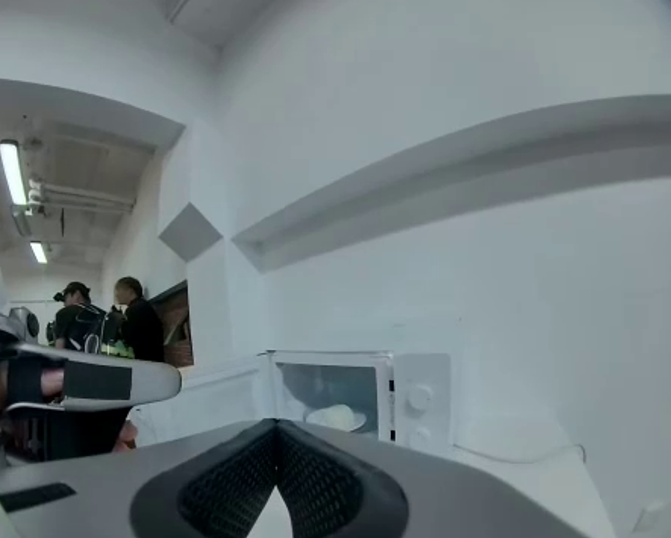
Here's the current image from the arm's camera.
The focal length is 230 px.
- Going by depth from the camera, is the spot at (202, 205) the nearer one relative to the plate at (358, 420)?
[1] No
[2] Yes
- 1
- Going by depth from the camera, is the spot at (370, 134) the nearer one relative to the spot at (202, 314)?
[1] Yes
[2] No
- 1
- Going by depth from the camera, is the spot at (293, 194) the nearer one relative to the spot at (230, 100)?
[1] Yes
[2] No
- 1
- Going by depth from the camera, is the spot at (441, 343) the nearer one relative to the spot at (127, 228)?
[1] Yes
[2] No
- 1
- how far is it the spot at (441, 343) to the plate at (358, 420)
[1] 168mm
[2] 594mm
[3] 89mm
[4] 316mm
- 4
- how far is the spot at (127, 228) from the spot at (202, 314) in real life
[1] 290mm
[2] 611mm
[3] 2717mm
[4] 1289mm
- 3
